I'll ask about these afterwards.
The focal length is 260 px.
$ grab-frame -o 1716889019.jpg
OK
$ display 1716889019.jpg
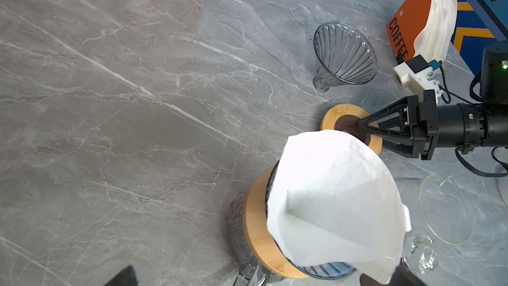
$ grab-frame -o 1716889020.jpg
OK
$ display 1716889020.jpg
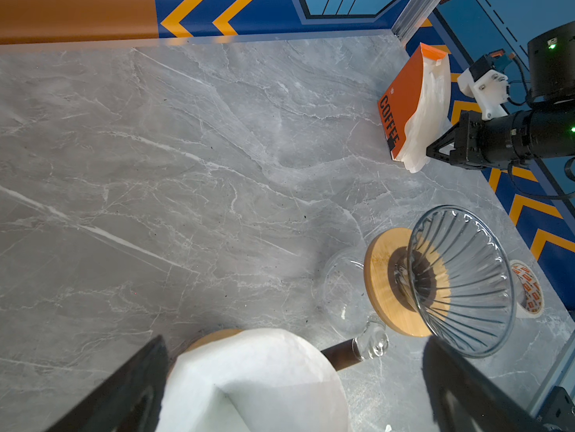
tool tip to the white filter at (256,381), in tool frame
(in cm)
Left 2.7 cm, down 9.9 cm, forward 5.0 cm

